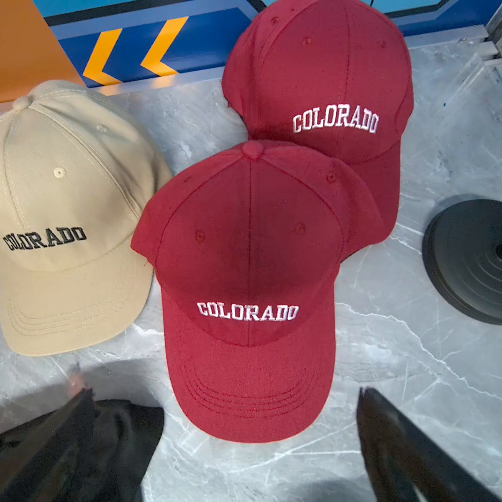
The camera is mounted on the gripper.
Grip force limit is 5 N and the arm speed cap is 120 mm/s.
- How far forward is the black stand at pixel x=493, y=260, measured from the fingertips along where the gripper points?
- About 16.5 centimeters along the axis.
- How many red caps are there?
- There are two red caps.
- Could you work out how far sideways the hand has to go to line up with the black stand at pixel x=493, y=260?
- 24.5 centimeters to the right, roughly.
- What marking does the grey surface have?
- White marble-like veins
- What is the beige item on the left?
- It is a baseball cap.
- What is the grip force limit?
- 5 N
